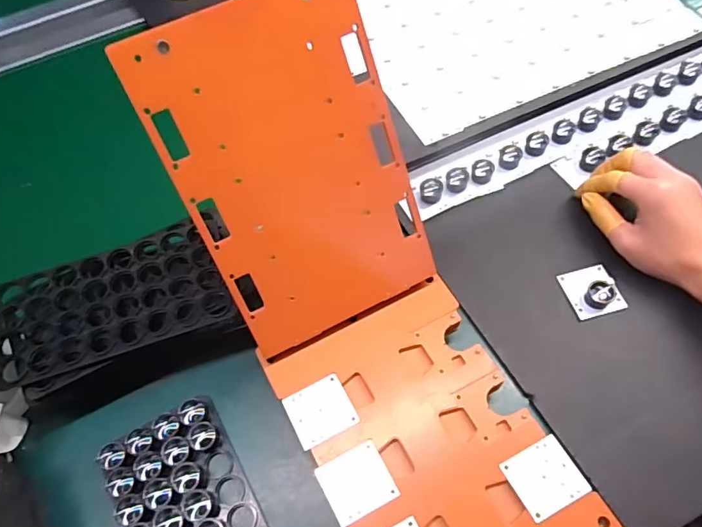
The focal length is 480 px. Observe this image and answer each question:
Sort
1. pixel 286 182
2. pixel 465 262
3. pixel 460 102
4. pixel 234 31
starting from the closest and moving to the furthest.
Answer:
pixel 234 31 → pixel 286 182 → pixel 465 262 → pixel 460 102

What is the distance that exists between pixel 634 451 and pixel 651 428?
24mm

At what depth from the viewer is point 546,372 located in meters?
0.403

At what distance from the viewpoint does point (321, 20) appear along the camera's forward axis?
335 millimetres

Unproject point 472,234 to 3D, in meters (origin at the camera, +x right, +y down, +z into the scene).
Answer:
(0.116, -0.026, 0.473)

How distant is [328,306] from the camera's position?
0.387 metres

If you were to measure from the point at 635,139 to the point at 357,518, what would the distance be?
461 mm

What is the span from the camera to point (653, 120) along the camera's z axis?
1.730ft

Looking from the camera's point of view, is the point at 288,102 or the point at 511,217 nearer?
the point at 288,102

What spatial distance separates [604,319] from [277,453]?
11.95 inches

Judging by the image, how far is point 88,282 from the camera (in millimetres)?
405

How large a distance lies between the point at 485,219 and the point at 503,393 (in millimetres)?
170

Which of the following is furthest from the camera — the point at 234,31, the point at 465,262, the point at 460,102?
the point at 460,102

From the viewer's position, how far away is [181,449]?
0.371 meters

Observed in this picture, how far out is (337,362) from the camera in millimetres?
388

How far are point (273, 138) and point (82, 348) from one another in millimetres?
222

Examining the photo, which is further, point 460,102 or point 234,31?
point 460,102

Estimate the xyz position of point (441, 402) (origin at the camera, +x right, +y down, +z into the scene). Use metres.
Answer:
(0.070, 0.109, 0.368)

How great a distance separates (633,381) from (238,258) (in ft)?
1.090

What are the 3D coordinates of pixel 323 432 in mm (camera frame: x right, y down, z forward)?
(-22, 129, 357)

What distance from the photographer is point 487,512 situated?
325mm

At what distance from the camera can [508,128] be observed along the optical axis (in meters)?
0.541

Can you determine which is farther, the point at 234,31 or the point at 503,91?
the point at 503,91
